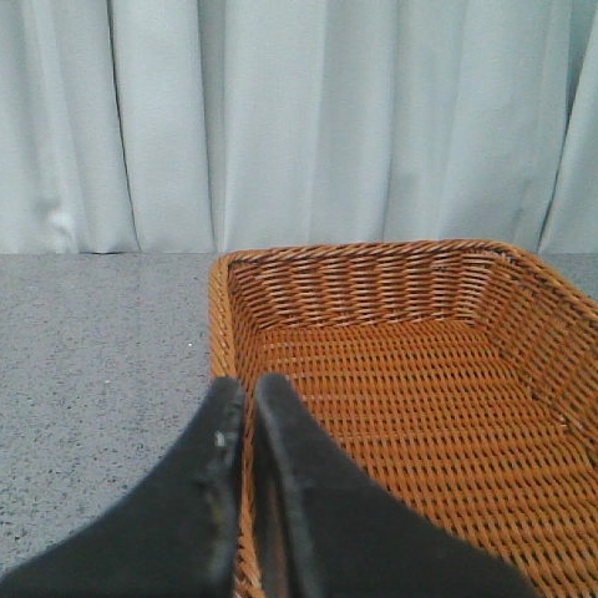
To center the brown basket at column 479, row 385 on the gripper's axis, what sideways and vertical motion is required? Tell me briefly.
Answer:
It's 0.155 m right and 0.137 m down.
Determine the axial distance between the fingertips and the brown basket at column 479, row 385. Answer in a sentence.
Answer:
Measured along the approach axis, the fingertips are short of the brown basket at column 479, row 385 by 0.252 m.
